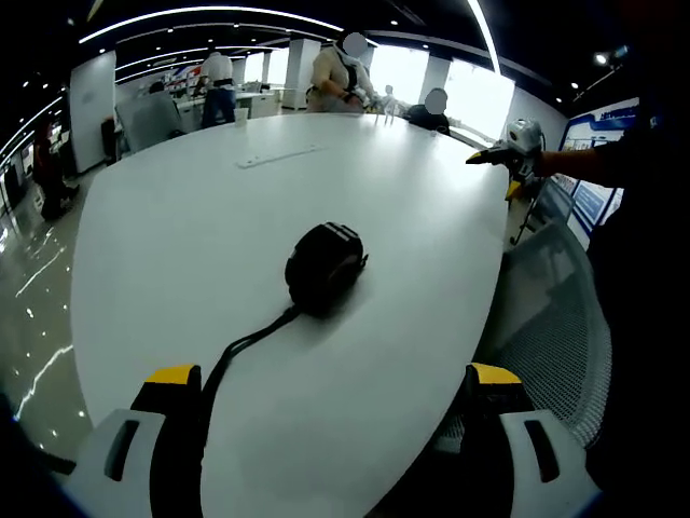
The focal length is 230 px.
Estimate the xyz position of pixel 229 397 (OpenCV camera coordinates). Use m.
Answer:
(-0.105, 0.124, 0.172)

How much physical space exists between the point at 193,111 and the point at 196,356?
8.714ft

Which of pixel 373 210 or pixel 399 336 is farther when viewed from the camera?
pixel 373 210

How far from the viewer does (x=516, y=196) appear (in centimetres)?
36.2

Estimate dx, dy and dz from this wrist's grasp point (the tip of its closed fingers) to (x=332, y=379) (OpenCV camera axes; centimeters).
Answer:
(-1.1, 5.3, 9.2)

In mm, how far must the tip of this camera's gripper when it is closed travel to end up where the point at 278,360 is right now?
121

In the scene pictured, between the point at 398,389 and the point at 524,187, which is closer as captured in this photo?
the point at 398,389

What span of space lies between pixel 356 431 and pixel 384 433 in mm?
28

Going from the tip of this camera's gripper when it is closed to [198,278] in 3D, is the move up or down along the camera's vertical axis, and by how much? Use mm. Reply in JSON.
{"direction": "up", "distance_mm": 43}

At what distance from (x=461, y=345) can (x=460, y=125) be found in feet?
14.450

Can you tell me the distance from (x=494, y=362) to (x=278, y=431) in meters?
0.289

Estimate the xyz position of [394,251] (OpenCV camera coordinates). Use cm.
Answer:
(8.7, -2.4, 36.1)

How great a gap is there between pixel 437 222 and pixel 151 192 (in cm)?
67.3

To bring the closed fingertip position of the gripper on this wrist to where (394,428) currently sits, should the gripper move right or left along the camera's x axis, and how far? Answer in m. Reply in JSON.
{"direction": "right", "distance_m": 0.050}

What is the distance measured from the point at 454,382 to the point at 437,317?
0.302 ft

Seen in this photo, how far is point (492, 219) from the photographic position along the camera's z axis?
554 mm

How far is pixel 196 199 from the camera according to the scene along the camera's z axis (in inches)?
15.11

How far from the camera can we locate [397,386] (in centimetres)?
21.1

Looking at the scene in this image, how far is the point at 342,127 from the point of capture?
942 mm

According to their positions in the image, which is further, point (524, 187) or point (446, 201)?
point (446, 201)

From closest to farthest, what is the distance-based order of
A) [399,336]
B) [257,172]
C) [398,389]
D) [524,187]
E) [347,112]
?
[398,389]
[399,336]
[524,187]
[257,172]
[347,112]

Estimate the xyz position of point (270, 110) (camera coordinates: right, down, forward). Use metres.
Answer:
(-0.872, -1.947, 2.262)

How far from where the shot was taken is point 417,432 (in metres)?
0.176

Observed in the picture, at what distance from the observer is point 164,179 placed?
16.98 inches

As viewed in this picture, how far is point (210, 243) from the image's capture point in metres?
0.306

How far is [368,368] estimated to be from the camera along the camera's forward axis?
8.71 inches

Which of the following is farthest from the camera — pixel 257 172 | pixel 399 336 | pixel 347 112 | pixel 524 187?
pixel 347 112
